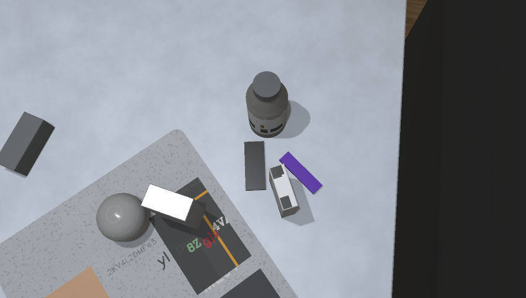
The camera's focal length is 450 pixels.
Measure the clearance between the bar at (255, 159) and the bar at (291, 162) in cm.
2
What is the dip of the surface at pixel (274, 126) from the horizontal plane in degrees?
90
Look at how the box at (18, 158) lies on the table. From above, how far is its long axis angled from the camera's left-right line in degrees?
67
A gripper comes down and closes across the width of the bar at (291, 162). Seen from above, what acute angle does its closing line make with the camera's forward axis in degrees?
46
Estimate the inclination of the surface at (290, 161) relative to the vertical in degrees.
90
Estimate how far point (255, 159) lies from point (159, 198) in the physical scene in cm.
14
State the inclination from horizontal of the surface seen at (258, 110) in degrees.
64
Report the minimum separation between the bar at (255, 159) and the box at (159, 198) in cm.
5
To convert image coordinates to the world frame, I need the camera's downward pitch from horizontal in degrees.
74
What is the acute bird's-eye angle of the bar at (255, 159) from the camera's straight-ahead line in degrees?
1
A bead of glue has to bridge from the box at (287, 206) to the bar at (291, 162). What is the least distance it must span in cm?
1
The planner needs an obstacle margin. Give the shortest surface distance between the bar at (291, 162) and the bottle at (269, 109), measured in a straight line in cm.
3
